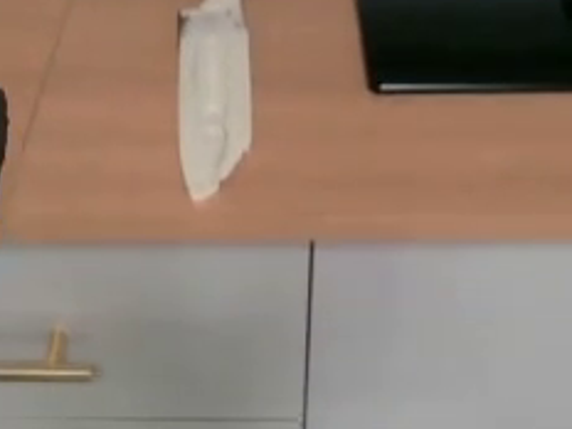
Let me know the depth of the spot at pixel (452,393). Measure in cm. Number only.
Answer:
61.4
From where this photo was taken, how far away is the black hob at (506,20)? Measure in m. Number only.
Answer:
0.514
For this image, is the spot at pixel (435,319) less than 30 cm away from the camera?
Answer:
no
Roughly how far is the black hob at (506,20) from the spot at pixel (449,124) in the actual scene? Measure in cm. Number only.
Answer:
10.8
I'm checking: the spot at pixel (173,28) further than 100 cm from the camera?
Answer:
no
